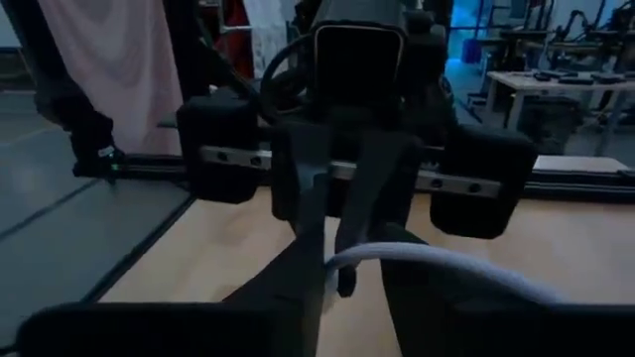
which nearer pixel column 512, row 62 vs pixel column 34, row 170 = pixel column 34, row 170
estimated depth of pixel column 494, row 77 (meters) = 2.29
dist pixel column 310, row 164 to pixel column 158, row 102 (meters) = 2.13
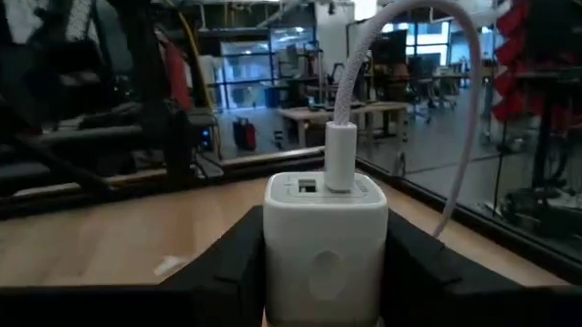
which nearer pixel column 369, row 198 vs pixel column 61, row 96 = pixel column 369, row 198
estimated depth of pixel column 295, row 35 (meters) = 4.88
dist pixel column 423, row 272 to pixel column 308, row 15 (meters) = 5.42
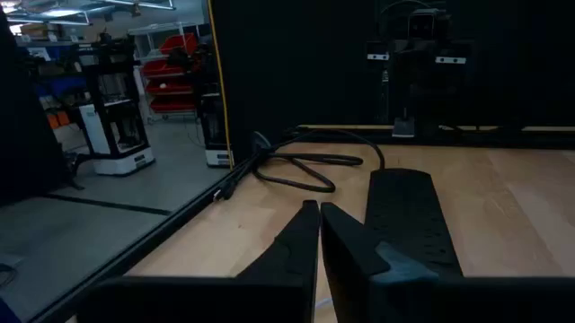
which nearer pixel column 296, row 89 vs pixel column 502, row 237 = pixel column 502, row 237
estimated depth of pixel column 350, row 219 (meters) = 0.09
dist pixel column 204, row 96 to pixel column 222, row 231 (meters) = 2.40
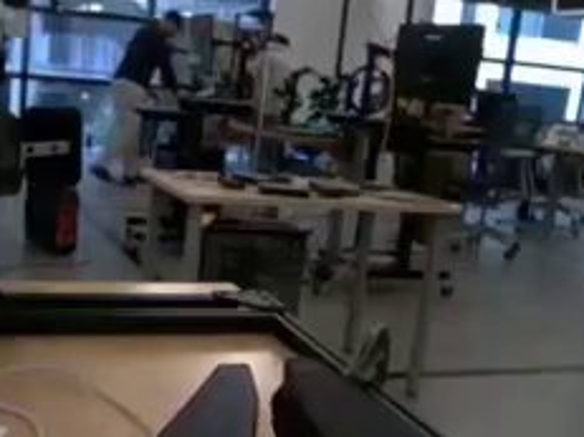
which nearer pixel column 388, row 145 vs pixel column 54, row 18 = pixel column 388, row 145
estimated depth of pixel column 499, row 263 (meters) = 5.23
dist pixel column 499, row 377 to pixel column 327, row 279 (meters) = 1.01
